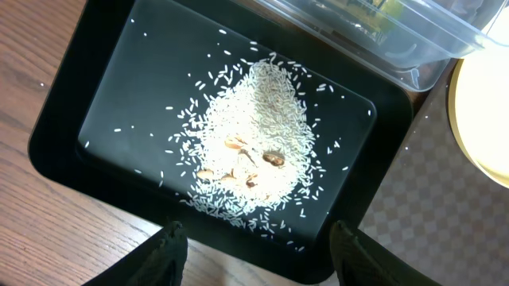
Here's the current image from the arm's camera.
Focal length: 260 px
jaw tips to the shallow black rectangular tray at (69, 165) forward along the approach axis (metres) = 0.12
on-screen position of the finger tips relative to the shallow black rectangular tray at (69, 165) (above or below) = below
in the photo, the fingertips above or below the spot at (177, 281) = above
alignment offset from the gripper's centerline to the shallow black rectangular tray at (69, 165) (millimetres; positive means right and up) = -164, -44
